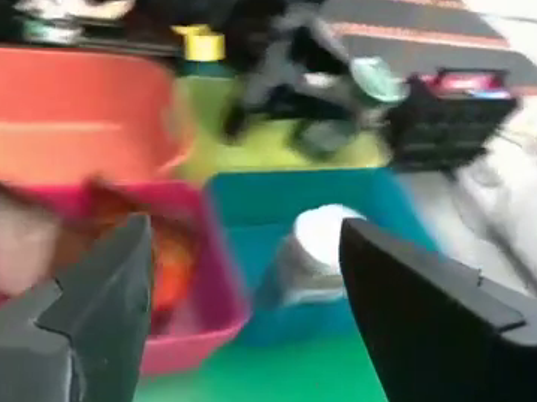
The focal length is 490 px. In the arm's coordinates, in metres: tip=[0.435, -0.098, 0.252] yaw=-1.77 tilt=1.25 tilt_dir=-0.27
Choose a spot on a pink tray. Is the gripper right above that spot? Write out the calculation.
Pink tray: pixel (171, 345)
Spot straight below the gripper: below the image
Offset right in the image ≈ 0.013 m
Offset up in the image ≈ 0.077 m
Image right, in the arm's axes = (cos(yaw), sin(yaw)) = (cos(-1.77), sin(-1.77)) = (-0.198, -0.980)
Image up, in the arm's axes = (-sin(yaw), cos(yaw)) = (0.980, -0.198)
Move = offset right × image right + offset up × image up = 0.013 × (-0.198, -0.980) + 0.077 × (0.980, -0.198) = (0.073, -0.028) m
Goal = tip + move = (0.435, -0.098) + (0.073, -0.028) = (0.508, -0.126) m
Distance to move = √(0.073² + (-0.028)²) = 0.078 m
Lined up (within 0.02 m)? 0.078 ≥ 0.02, so no
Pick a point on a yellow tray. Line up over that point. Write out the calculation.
Yellow tray: pixel (264, 154)
Spot straight below the gripper: below the image
Offset right in the image ≈ 0.082 m
Offset up in the image ≈ 0.260 m
Image right, in the arm's axes = (cos(yaw), sin(yaw)) = (cos(-1.77), sin(-1.77)) = (-0.198, -0.980)
Image up, in the arm's axes = (-sin(yaw), cos(yaw)) = (0.980, -0.198)
Move = offset right × image right + offset up × image up = 0.082 × (-0.198, -0.980) + 0.260 × (0.980, -0.198) = (0.239, -0.132) m
Goal = tip + move = (0.435, -0.098) + (0.239, -0.132) = (0.674, -0.230) m
Distance to move = √(0.239² + (-0.132)²) = 0.273 m
Already lined up (within 0.02 m)? 0.273 ≥ 0.02, so no
